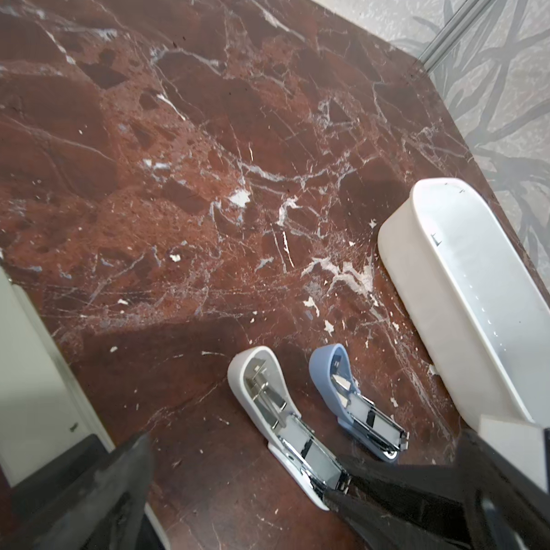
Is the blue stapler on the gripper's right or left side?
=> Easy: right.
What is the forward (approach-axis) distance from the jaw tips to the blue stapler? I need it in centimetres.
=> Roughly 9.0 cm.
